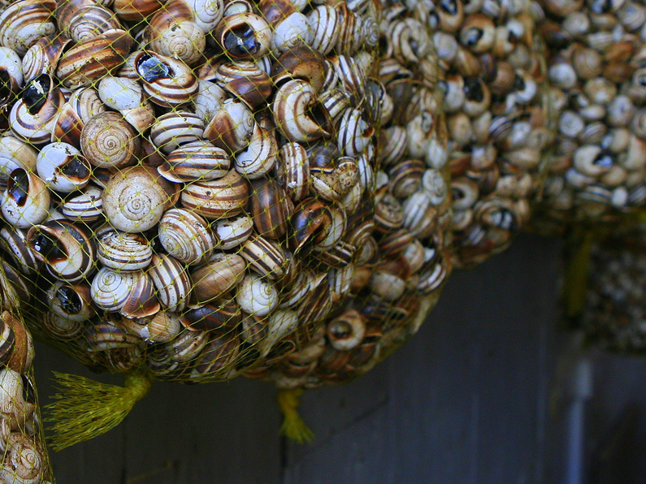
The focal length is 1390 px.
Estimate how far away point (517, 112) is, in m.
0.656
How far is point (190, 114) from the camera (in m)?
0.468
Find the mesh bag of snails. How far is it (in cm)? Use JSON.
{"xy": [632, 294], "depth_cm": 122.8}
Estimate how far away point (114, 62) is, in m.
0.470
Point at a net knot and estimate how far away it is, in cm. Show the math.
Pixel: (91, 407)
Edges: (49, 425), (150, 379)
Size in the image = sqrt((150 - 49)^2 + (425 - 379)^2) = 111 px
Actual size: about 4.1 cm
Depth = focal length * actual size / size in the image = 1390 * 4.1 / 111 = 51.3 cm
